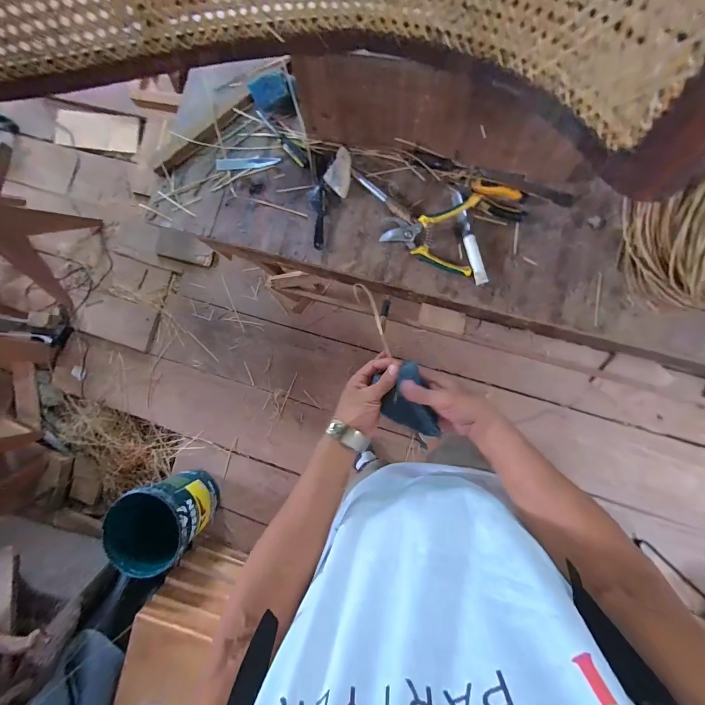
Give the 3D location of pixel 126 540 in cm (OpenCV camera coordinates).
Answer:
(-79.4, 66.1, 109.6)

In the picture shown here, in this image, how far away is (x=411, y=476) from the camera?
506 millimetres

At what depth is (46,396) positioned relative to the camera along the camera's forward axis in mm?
1553

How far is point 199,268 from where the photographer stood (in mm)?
1410

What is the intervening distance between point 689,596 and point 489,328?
114.2 centimetres

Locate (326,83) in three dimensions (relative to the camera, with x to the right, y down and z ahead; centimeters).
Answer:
(-4.6, -47.5, 55.1)

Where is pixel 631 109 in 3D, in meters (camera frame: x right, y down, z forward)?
(0.291, -0.253, 0.325)

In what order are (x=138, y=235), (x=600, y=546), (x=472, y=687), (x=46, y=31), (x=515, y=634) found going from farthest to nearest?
(x=138, y=235) → (x=46, y=31) → (x=600, y=546) → (x=515, y=634) → (x=472, y=687)

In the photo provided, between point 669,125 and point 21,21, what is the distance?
80.8 centimetres

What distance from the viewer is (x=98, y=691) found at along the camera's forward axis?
107.0 cm

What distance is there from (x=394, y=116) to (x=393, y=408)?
52.5cm

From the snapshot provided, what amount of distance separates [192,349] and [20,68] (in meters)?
1.062

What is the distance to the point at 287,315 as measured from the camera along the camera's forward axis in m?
1.321

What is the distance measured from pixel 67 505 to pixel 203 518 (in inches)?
33.04

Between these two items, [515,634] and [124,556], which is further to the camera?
[124,556]

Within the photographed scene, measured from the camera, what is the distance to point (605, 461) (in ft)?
3.951

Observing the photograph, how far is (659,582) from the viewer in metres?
0.290

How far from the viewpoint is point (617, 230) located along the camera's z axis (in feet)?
1.879

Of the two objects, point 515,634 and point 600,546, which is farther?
point 600,546

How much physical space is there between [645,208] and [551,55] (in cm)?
30.1

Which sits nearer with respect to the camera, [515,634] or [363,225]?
[515,634]

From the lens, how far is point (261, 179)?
2.207 ft

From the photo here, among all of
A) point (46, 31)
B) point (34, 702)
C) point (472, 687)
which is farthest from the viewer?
point (34, 702)
